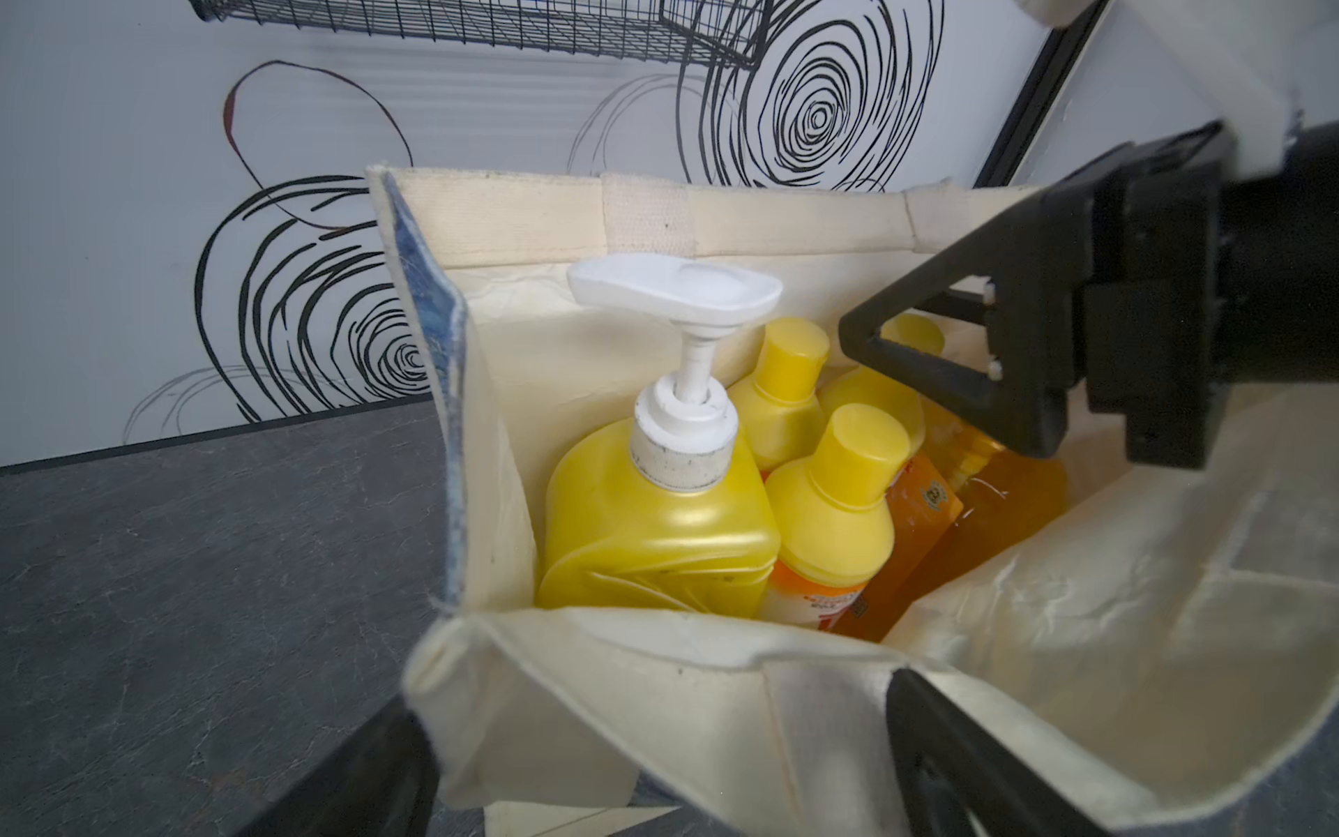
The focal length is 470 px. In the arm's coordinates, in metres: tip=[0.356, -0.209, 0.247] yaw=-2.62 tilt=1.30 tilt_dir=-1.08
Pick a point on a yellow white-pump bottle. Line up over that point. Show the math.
Yellow white-pump bottle: pixel (652, 506)
Spot straight below the gripper: below the image
Error right in the image ≈ -0.002 m
Error up in the image ≈ 0.060 m
Image right, in the arm's axes = (cos(yaw), sin(yaw)) = (cos(-2.62), sin(-2.62)) = (-0.867, -0.498)
Image up, in the arm's axes = (-sin(yaw), cos(yaw)) = (0.498, -0.867)
Move = error right × image right + error up × image up = -0.002 × (-0.867, -0.498) + 0.060 × (0.498, -0.867) = (0.032, -0.051) m
Goal = tip + move = (0.356, -0.209) + (0.032, -0.051) = (0.388, -0.260) m
Distance to move = √(0.032² + (-0.051)²) = 0.060 m
Lined up before moving (within 0.02 m)? 0.060 ≥ 0.02, so no
